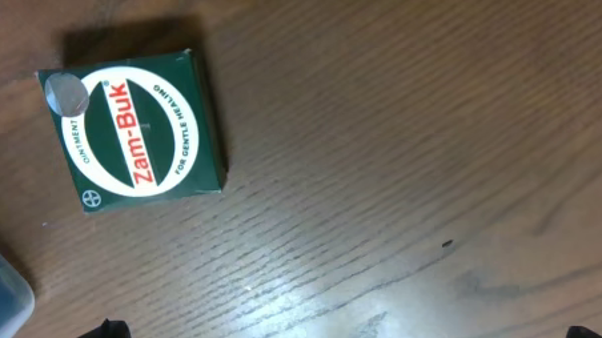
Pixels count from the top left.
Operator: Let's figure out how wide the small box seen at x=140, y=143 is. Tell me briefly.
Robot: 2.5 inches
